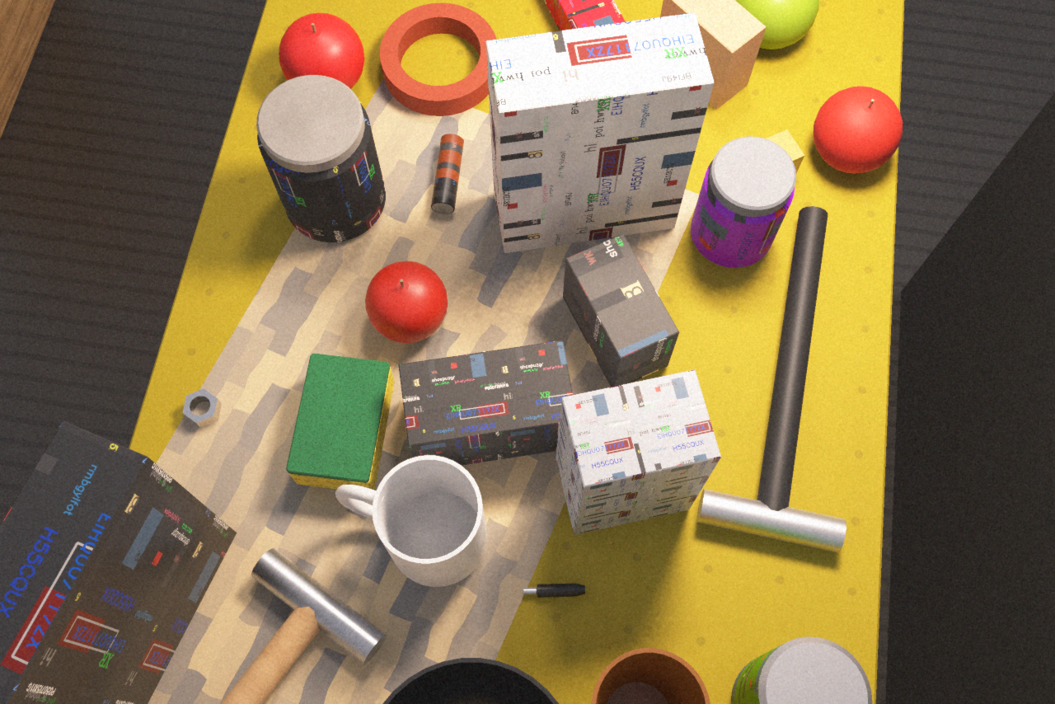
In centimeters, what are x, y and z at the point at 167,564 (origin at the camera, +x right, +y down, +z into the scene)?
(-24.6, 14.5, 74.0)

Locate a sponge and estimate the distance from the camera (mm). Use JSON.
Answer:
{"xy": [341, 422], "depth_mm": 842}

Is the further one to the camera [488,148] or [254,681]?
[488,148]

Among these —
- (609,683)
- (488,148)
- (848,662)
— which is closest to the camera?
(848,662)

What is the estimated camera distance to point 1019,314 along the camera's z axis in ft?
4.360

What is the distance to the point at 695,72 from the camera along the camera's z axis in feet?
2.472

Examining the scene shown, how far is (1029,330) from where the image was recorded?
129.1 centimetres

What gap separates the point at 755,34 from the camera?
923 mm

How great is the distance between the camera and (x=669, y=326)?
2.735 ft

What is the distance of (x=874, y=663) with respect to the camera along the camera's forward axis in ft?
2.675

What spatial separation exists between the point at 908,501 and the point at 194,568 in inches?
47.02

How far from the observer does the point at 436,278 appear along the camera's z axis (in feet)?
2.882

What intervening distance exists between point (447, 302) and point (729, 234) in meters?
0.237

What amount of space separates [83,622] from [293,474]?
0.215 m

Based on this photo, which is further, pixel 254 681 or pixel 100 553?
pixel 254 681

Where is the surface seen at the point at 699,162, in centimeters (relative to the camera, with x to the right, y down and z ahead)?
(15.5, -17.0, 97.5)

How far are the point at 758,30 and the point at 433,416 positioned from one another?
435 millimetres

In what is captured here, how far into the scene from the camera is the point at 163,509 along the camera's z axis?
0.699 metres
